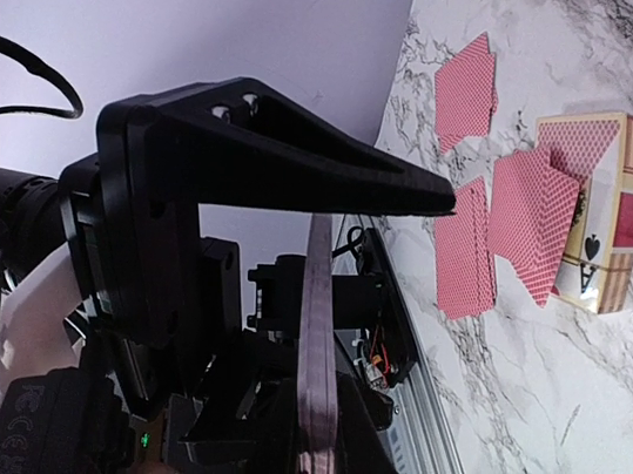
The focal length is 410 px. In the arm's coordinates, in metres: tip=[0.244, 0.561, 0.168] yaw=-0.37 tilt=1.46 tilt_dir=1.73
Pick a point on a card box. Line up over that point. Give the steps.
Card box: at (597, 210)
Where the gripper would land: (315, 393)
Gap right in the picture ≈ 0.002 m
Gap up in the picture ≈ 0.065 m
Picture right, in the arm's axes = (cos(yaw), sin(yaw)) = (cos(-0.37), sin(-0.37)) = (0.932, -0.362)
Picture up, in the arm's axes = (-sin(yaw), cos(yaw)) = (0.362, 0.932)
Move = gap right · picture right + gap up · picture up = 0.002 · (0.932, -0.362) + 0.065 · (0.362, 0.932) = (0.025, 0.060) m
Target = tip + move = (0.244, 0.561) + (0.025, 0.060) = (0.269, 0.621) m
Length of the move = √(0.025² + 0.060²) = 0.065 m
Lined up already (within 0.02 m)? 0.065 ≥ 0.02, so no
